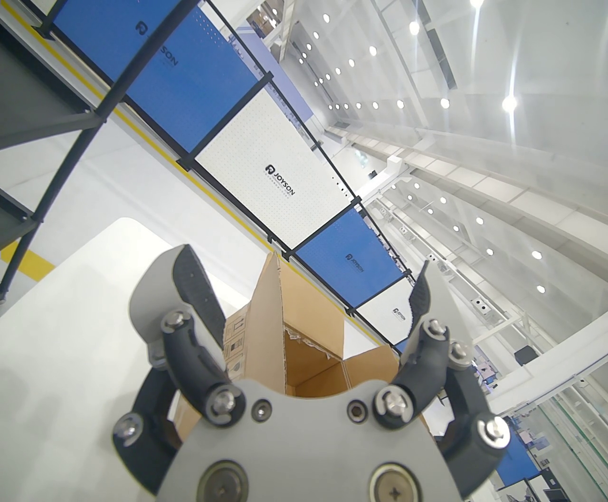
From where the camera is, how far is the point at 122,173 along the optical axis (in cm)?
147.8

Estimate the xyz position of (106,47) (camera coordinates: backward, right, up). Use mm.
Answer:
(-1619, -1629, 1621)

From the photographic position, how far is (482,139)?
5.148 meters

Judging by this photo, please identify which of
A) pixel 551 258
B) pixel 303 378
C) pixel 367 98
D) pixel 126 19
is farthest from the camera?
pixel 367 98

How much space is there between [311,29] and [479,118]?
18.025 feet

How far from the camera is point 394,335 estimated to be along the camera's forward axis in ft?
13.100

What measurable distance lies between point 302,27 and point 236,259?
325.22 inches

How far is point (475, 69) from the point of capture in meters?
4.251

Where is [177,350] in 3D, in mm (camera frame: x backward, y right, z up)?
(-68, -41, -31)

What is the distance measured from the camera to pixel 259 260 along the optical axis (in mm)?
2322

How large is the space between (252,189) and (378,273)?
2.041 metres

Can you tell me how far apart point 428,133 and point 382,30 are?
2822 millimetres

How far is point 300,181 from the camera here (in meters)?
2.388

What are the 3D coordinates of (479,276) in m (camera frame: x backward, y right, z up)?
(-6.497, 4.947, -0.758)

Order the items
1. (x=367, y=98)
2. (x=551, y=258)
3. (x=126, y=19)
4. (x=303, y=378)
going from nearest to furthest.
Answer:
(x=303, y=378), (x=126, y=19), (x=551, y=258), (x=367, y=98)

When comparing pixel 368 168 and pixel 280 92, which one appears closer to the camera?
pixel 280 92

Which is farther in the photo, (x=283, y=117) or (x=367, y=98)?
(x=367, y=98)

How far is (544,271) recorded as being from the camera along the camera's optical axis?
193.76 inches

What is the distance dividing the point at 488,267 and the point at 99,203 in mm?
8323

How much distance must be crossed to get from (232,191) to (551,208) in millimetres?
5861

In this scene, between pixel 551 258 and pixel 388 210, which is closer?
pixel 551 258

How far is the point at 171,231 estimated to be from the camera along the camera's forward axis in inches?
60.94

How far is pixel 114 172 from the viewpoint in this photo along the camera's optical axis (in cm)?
142.4
